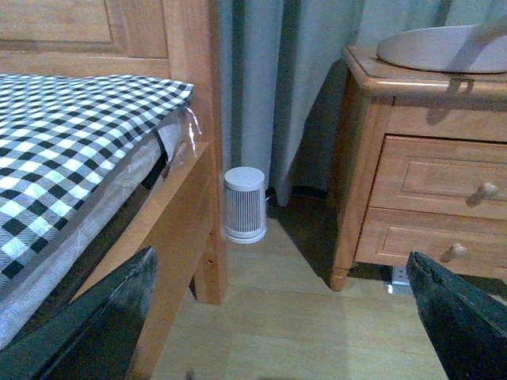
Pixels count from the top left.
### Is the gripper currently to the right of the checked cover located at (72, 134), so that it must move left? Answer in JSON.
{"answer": true}

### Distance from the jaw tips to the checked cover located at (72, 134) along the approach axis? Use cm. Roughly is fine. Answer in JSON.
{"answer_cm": 17}

